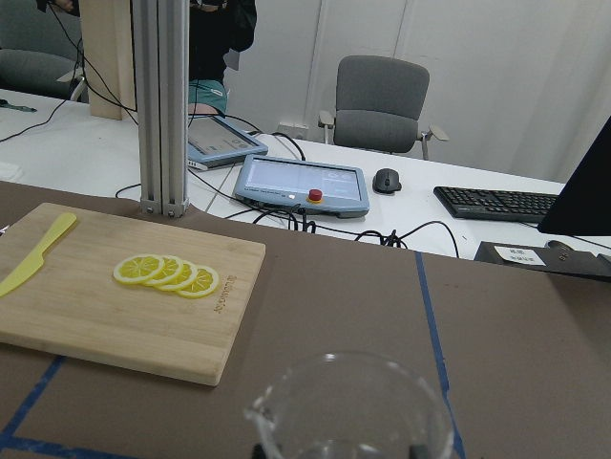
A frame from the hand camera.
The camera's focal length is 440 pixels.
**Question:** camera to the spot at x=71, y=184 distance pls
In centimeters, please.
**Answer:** roughly 93.6 cm

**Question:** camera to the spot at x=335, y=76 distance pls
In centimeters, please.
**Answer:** roughly 243.3 cm

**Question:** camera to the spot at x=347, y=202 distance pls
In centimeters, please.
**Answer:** roughly 97.6 cm

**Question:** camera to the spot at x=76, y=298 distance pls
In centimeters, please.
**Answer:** roughly 48.6 cm

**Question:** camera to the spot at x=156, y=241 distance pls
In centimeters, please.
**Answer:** roughly 59.5 cm

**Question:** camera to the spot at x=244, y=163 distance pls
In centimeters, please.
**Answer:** roughly 106.9 cm

